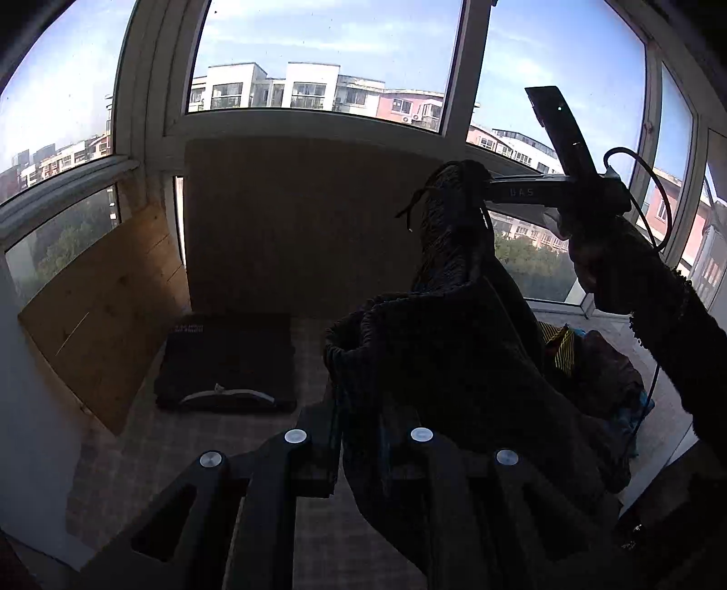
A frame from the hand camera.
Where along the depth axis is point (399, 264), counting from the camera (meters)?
0.628 m
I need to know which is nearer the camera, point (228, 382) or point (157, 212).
point (228, 382)
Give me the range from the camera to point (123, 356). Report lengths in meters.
0.362 m
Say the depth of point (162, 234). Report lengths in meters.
0.481 m
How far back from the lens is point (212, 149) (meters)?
0.410 m
